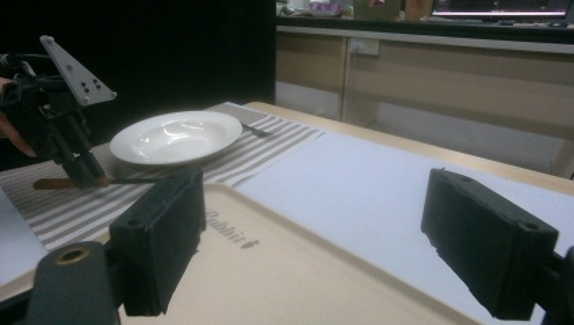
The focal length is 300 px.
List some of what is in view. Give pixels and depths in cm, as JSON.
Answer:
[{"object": "plate", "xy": [176, 136], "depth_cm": 54.2}]

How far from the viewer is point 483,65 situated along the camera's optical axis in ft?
3.299

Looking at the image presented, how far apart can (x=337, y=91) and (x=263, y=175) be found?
41.01 inches

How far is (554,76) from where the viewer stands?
91.0cm

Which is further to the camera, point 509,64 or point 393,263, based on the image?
point 509,64

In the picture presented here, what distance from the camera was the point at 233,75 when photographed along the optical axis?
0.887m

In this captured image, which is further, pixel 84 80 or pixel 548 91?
pixel 548 91

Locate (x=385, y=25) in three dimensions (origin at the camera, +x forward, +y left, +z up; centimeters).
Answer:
(112.0, -37.7, 52.5)

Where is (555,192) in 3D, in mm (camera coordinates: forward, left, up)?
(399, -368, -42)

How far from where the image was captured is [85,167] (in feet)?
1.191

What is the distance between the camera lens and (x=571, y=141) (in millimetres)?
959

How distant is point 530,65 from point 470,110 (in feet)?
0.701

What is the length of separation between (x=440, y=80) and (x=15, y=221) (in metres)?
1.242

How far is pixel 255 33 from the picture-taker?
0.914m

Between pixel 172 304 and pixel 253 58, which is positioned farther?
pixel 253 58

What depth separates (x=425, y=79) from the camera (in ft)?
3.735

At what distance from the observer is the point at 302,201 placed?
15.51 inches

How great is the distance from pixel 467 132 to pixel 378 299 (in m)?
1.085
